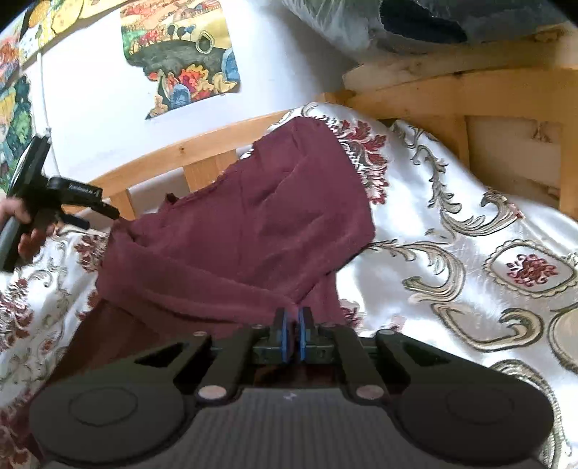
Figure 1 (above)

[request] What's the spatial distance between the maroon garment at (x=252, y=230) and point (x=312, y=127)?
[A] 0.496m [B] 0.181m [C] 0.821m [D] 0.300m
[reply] B
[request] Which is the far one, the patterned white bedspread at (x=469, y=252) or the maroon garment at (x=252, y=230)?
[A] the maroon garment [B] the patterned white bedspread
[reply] A
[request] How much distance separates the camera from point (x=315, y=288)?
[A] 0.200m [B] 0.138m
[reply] A
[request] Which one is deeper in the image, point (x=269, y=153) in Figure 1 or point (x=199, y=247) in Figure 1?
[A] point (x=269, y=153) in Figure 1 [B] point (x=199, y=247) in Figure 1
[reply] A
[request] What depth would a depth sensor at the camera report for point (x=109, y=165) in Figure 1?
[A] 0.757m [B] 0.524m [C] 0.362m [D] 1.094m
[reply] B
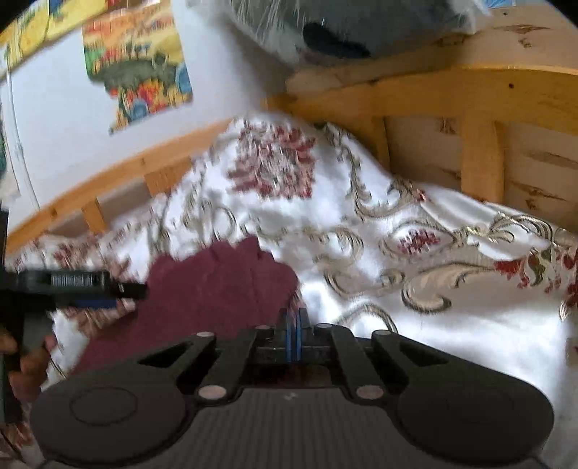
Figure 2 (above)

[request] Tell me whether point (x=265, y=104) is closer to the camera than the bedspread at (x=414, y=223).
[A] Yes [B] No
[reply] B
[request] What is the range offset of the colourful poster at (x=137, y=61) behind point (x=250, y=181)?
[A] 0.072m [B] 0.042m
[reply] A
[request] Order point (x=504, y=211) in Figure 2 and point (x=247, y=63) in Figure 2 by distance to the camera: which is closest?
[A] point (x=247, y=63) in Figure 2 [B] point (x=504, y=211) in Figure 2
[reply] B
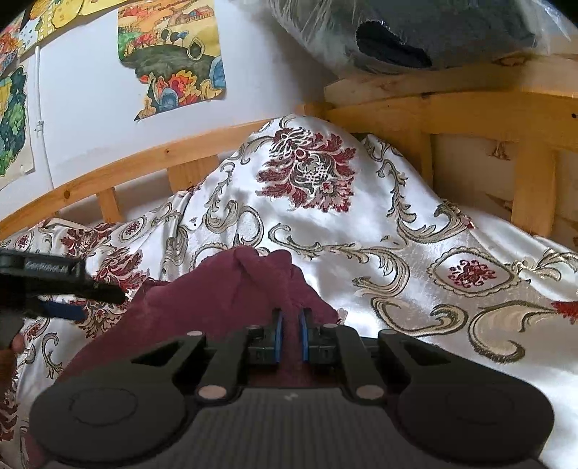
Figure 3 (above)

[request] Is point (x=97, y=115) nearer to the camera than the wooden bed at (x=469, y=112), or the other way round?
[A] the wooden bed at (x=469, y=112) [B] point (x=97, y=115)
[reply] A
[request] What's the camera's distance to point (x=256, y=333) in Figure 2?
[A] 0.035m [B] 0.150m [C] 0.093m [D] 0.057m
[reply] C
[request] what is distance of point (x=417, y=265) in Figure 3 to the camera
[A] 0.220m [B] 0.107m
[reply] A
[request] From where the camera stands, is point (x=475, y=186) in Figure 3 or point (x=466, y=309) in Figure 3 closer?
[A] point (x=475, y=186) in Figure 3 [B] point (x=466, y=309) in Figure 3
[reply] B
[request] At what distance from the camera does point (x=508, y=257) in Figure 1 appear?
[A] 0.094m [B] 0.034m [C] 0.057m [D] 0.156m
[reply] D
